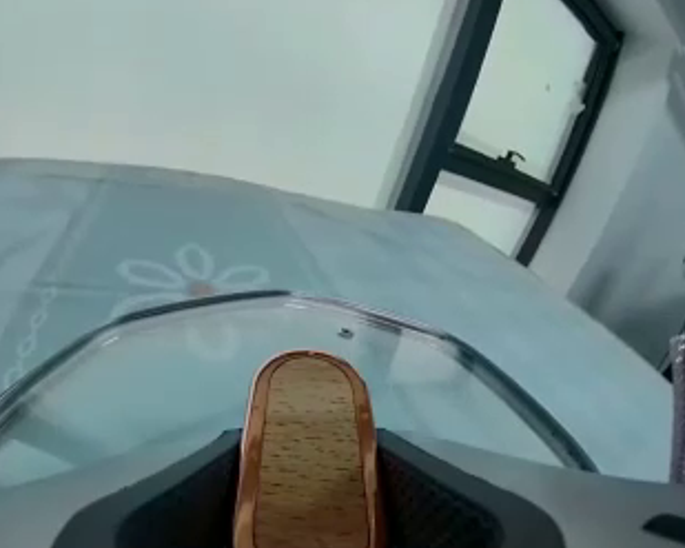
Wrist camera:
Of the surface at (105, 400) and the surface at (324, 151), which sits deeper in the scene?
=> the surface at (324, 151)
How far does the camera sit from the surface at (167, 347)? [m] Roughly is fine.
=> 0.2 m
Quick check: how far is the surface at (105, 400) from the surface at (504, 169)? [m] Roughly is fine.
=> 1.5 m
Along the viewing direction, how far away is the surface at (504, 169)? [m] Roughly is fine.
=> 1.3 m
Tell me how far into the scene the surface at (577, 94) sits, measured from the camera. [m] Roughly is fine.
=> 1.3 m
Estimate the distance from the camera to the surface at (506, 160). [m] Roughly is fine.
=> 1.3 m
